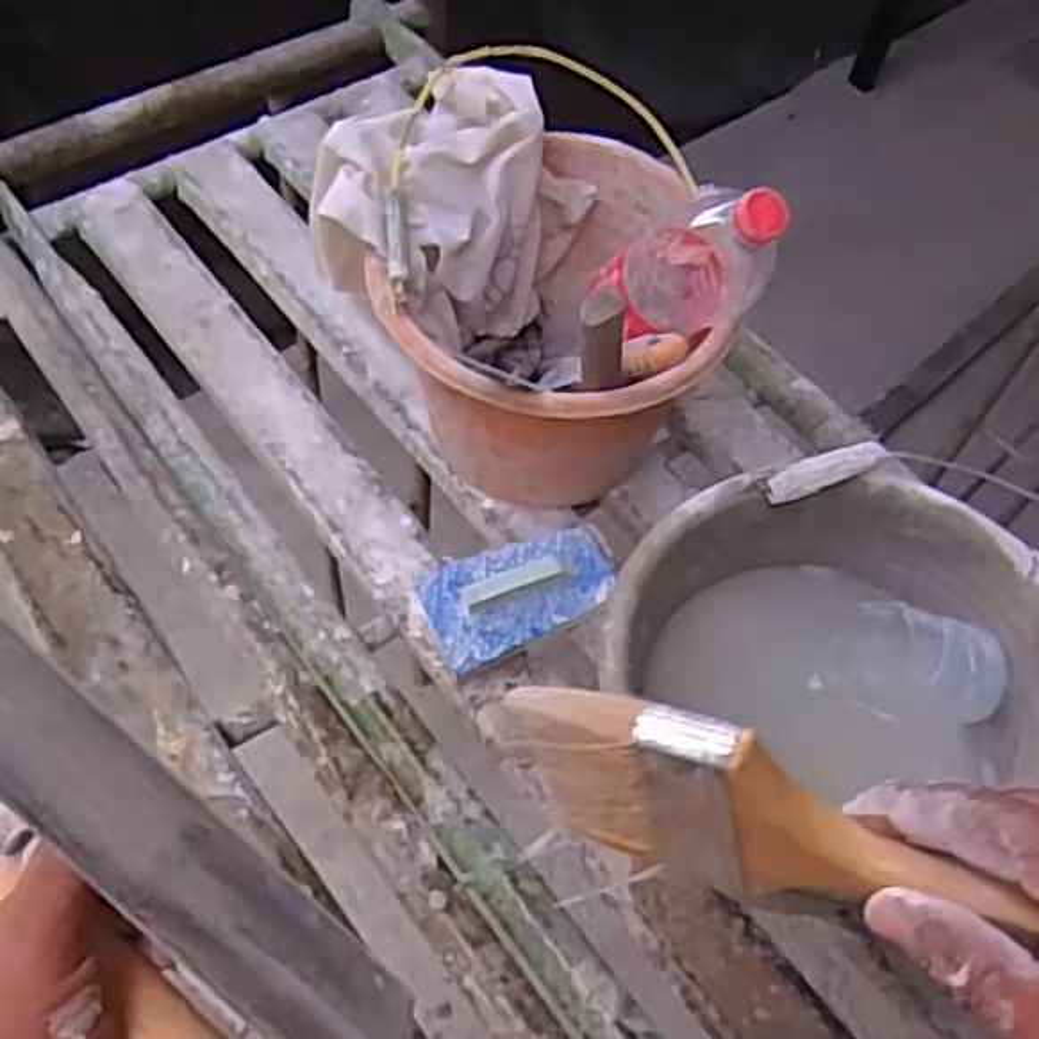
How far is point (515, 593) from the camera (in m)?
0.826
